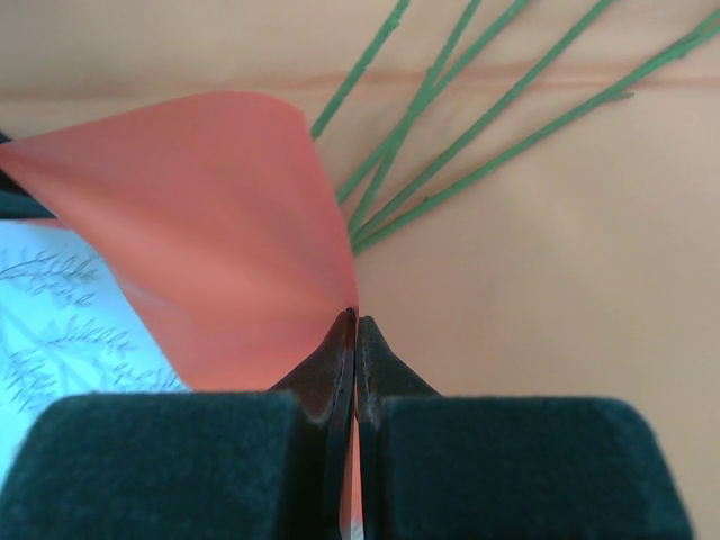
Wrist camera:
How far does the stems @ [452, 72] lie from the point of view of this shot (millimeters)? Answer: Roughly 241 mm from the viewpoint.
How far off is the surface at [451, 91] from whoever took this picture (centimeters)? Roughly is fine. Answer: About 24 cm from the camera.
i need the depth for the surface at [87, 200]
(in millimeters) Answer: The depth is 211 mm.
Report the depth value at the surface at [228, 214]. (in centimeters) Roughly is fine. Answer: Maybe 22 cm.
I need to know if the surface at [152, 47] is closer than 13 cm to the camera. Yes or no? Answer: No
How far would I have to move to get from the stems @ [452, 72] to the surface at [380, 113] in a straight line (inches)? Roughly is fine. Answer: It's about 2 in.
